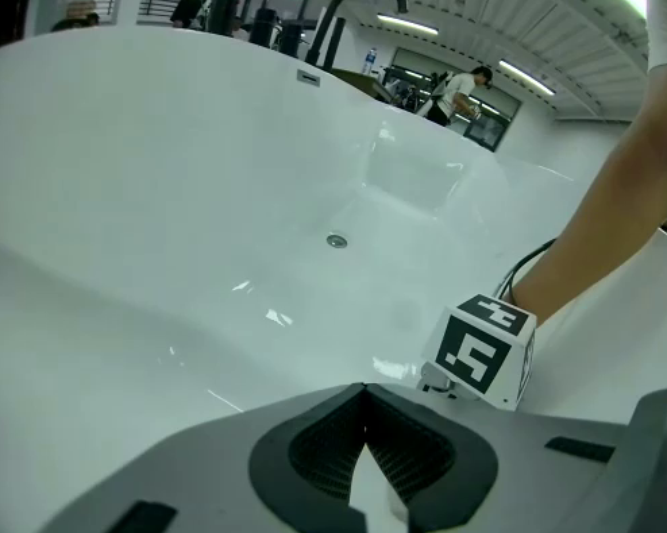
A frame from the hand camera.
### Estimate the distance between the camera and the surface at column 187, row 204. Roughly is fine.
292 mm

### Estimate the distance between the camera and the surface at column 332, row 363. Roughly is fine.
357 mm

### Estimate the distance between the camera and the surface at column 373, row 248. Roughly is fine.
670 mm

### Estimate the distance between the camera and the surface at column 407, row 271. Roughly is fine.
618 mm

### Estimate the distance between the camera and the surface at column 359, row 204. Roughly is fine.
895 mm

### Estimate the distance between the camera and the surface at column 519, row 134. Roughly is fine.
3402 mm

